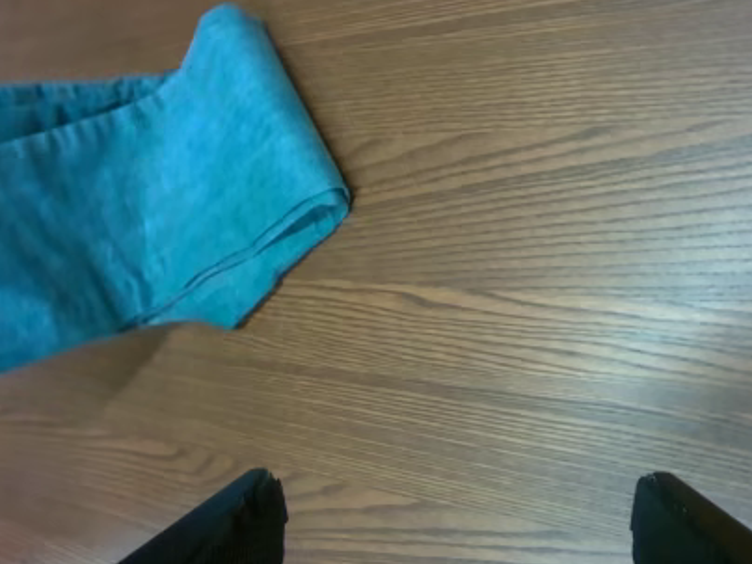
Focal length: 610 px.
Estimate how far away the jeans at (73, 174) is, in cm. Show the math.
True size ≈ 23.1 cm
Edge pixels: (49, 84), (115, 332)
Size in the image = √((115 - 49)² + (332 - 84)²) = 257 px
Distance = focal length × true size / size in the image = 610 × 23.1 / 257 = 54.8 cm
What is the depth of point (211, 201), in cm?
53.7
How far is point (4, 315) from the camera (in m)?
0.464
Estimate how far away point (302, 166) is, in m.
0.486
